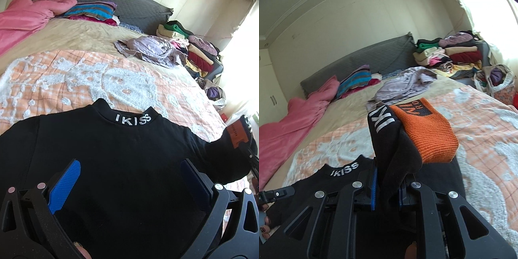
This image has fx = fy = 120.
How far off is the orange ribbed cuff at pixel x=428, y=135 from the grey headboard at pixel x=367, y=57? I need it in cm. No need to be exact. Digits only. 200
camera to the spot at pixel x=441, y=88 distance pls
I need it in cm. No need to be exact. Digits only. 65
From the camera's point of view, is the spot at pixel x=289, y=82 or the orange ribbed cuff at pixel x=428, y=135 farther away? spot at pixel x=289, y=82
